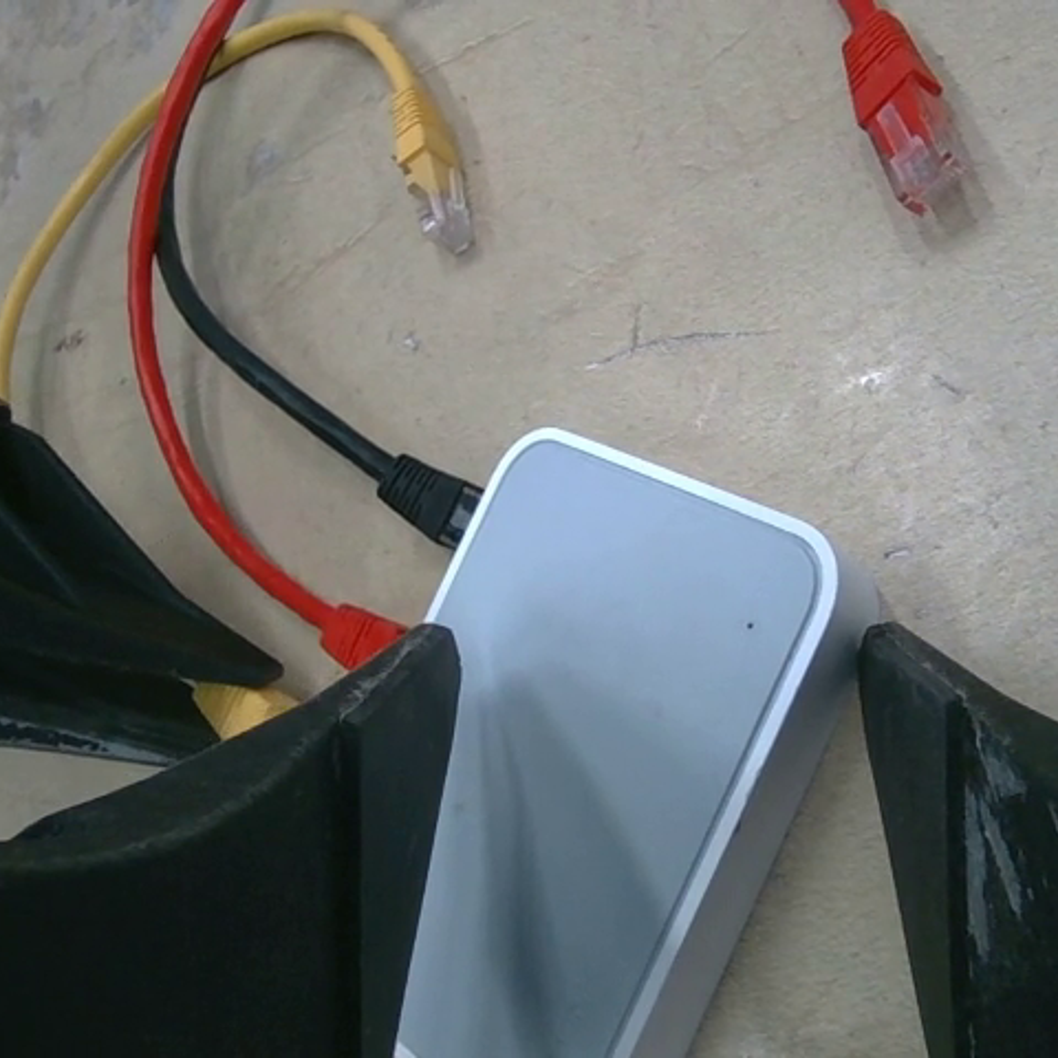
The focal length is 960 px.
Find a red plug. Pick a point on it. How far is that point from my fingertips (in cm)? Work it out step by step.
Where the fingertips would meet: at (657, 712), depth ≈ 14.8 cm
Red plug: at (902, 111), depth ≈ 16.5 cm
Forward = object depth - fingertip depth = 16.5 - 14.8 = 1.7 cm
Right of the fingertips ≈ 4.2 cm
Down from the fingertips ≈ -10.1 cm
Distance = sqrt(forward^2 + right^2 + down^2) = sqrt(1.7^2 + 4.2^2 + (-10.1)^2) = 11.1 cm
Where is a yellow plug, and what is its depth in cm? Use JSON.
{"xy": [422, 133], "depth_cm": 22.5}
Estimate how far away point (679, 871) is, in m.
0.14
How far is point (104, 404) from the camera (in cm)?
28.1
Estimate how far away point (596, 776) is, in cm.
14.6
